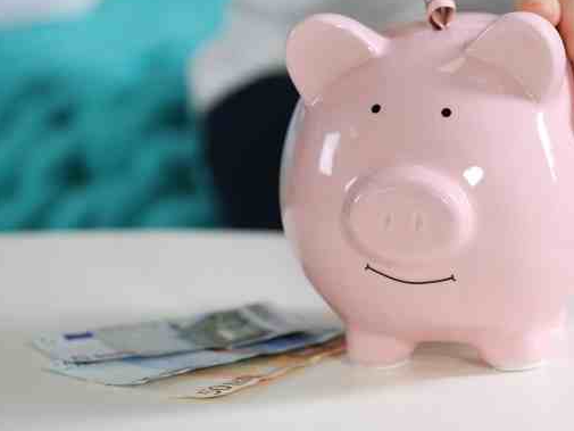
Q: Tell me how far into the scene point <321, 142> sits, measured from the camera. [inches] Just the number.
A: 37.0
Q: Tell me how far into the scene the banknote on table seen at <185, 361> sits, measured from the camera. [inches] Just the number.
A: 38.7
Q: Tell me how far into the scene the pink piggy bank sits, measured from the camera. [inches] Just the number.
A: 35.9
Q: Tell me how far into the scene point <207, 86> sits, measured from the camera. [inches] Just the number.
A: 57.9
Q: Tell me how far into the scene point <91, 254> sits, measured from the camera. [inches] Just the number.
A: 45.4
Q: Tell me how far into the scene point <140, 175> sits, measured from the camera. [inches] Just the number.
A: 59.9
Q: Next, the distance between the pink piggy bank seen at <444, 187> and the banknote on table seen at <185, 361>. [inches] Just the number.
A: 6.6
